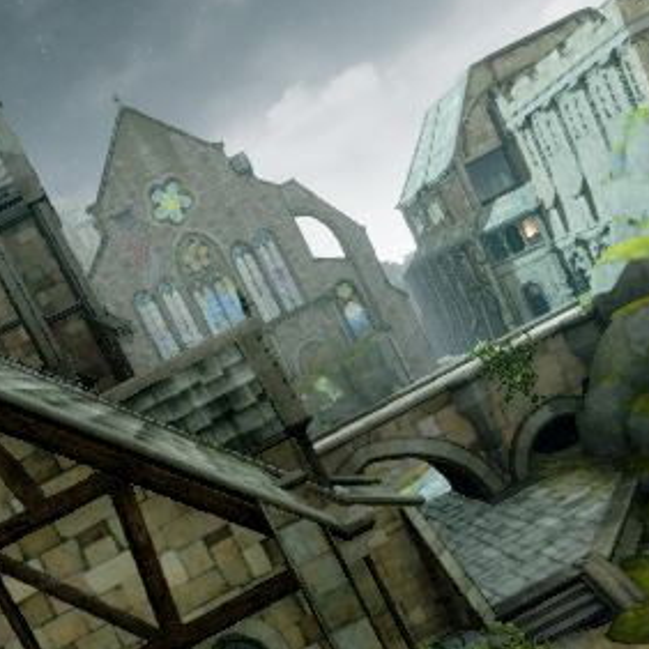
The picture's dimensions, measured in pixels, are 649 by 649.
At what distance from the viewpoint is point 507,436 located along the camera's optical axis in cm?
2935

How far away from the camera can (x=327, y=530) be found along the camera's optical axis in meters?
9.67

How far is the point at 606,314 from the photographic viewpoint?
2977 cm

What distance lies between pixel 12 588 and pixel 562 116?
1945 inches

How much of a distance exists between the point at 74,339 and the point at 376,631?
1959 centimetres

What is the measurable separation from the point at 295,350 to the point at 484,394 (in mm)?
33387

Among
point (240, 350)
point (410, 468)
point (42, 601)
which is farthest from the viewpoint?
point (410, 468)

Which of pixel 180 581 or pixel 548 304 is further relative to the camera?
pixel 548 304

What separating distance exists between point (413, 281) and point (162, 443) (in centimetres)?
6231

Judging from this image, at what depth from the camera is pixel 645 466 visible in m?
25.0

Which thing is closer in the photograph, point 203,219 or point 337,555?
point 337,555

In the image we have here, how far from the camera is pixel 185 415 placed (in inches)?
798

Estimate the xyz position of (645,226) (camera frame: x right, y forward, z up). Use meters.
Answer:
(17.55, 44.96, 4.87)

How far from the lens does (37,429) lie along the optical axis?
360 inches

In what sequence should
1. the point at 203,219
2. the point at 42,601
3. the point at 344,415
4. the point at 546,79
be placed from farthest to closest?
the point at 203,219, the point at 344,415, the point at 546,79, the point at 42,601

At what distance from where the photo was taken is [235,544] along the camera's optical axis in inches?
379

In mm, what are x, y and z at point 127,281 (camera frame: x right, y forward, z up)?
(-15884, 59345, 3129)

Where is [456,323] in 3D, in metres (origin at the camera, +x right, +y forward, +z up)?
(11.65, 69.39, -0.46)

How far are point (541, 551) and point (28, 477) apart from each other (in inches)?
708

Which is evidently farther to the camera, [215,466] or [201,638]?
[215,466]

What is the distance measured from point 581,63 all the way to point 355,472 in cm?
3146

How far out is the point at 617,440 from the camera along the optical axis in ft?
88.6

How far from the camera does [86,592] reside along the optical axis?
913 centimetres
